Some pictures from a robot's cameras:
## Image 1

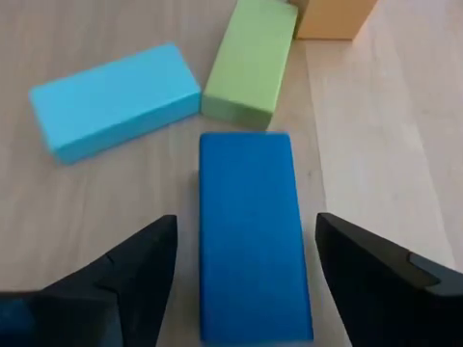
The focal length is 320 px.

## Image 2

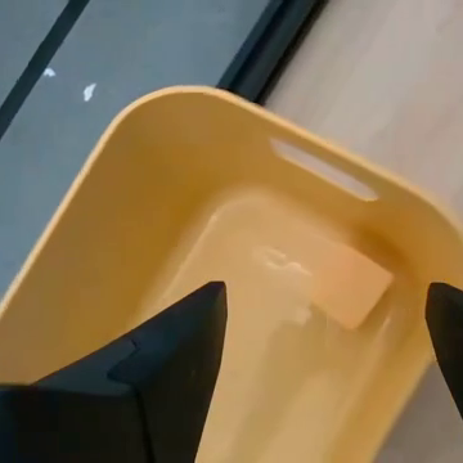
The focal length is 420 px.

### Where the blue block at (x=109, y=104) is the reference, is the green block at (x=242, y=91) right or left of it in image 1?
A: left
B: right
B

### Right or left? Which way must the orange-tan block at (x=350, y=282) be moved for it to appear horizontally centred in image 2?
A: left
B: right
A

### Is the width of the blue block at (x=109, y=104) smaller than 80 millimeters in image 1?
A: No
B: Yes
B

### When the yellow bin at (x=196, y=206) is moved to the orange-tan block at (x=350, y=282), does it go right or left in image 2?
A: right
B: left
A

